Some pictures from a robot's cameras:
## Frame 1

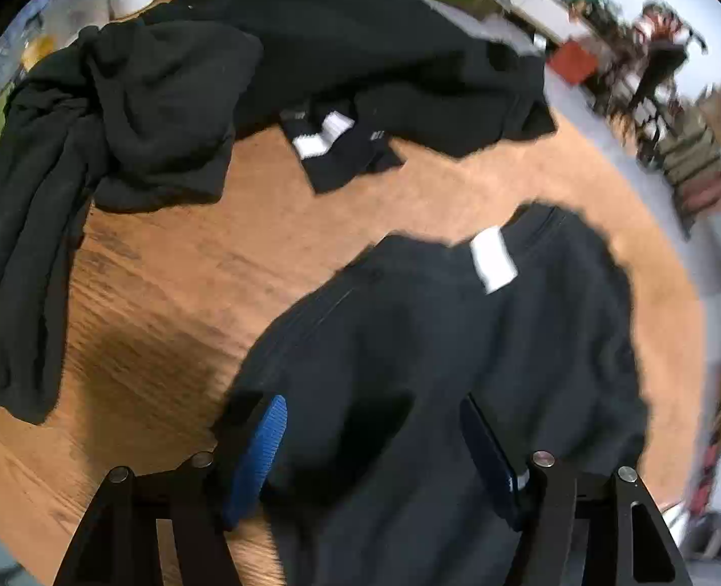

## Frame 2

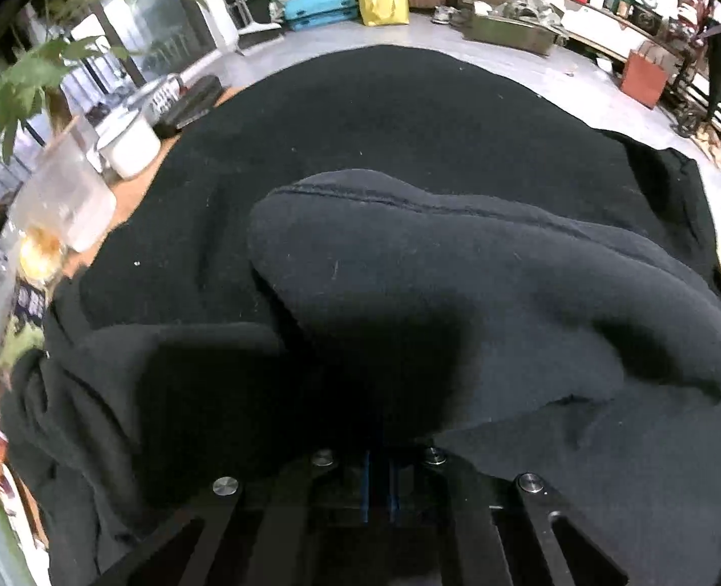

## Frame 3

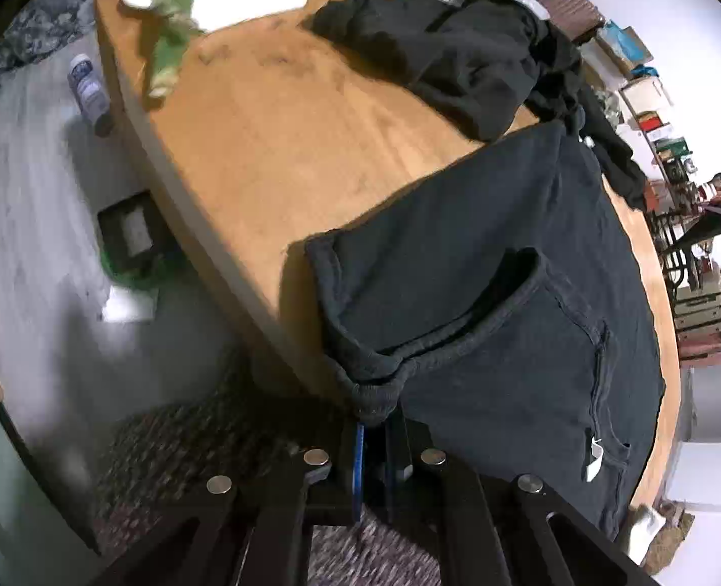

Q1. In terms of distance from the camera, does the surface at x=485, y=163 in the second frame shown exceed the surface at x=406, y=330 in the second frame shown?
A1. Yep.

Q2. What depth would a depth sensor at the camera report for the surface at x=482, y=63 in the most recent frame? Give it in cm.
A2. 16.5 cm.

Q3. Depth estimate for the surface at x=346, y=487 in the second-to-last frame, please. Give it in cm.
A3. Around 7.4 cm.

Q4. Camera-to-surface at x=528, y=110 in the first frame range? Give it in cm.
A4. I'd estimate 22.6 cm.

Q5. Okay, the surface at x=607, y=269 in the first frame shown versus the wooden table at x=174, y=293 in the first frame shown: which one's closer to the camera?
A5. That would be the wooden table at x=174, y=293 in the first frame shown.

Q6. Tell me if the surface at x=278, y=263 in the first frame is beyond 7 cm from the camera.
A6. Yep.

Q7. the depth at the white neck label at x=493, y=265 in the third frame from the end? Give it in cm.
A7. Roughly 19.5 cm.

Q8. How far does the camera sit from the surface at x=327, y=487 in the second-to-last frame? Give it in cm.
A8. 7.4 cm.

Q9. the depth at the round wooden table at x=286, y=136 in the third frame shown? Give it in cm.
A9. Its depth is about 12.6 cm.

